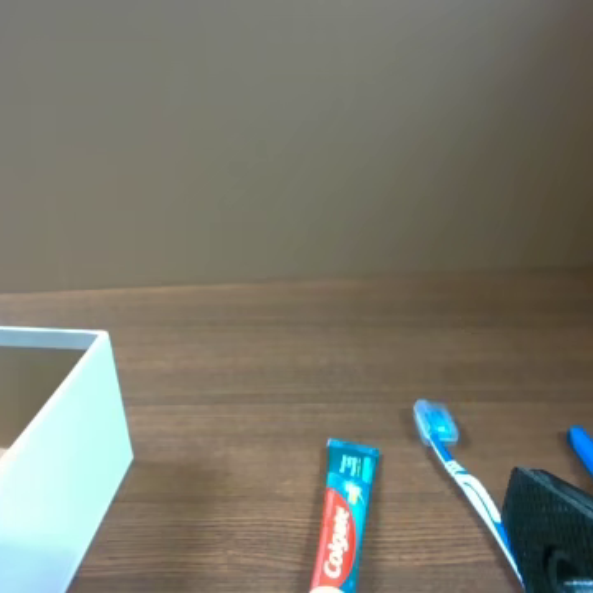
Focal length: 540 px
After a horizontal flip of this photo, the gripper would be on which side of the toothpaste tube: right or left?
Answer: right
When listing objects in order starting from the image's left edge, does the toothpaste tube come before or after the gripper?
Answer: after
